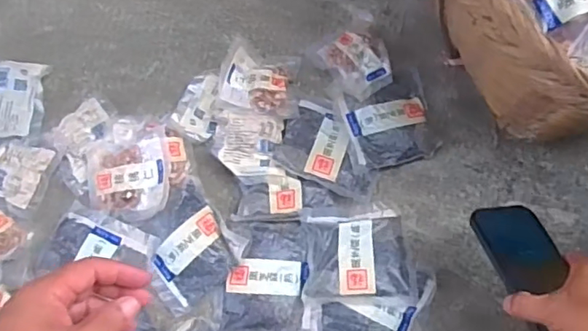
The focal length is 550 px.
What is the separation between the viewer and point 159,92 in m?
0.813

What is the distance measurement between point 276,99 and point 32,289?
45.5cm

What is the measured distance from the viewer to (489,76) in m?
0.683

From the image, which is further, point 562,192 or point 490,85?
point 562,192

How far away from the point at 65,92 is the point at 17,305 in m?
0.505

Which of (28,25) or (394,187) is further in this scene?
(28,25)

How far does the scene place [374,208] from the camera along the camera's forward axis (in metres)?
0.739

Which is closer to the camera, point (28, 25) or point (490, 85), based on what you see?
point (490, 85)

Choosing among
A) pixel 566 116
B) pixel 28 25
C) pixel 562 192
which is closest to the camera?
pixel 566 116

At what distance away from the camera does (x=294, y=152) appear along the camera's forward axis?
2.483 feet

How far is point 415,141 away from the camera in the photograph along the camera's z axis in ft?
2.495

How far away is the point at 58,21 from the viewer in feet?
2.794

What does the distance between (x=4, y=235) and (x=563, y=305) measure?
67.8 centimetres

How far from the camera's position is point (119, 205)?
29.44 inches

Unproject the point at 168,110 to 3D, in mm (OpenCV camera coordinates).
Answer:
(-179, -79, 788)

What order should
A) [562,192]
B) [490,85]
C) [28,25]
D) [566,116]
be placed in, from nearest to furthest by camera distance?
[566,116] → [490,85] → [562,192] → [28,25]

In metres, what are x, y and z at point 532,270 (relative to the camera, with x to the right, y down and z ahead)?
(0.251, 0.110, 0.587)

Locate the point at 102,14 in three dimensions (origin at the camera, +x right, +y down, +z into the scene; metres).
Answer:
(-0.298, -0.234, 0.852)

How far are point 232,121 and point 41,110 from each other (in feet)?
0.915

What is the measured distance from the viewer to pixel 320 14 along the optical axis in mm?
842

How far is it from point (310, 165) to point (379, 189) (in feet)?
0.340

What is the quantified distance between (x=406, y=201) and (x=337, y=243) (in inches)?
4.91

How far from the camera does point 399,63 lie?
2.670 feet
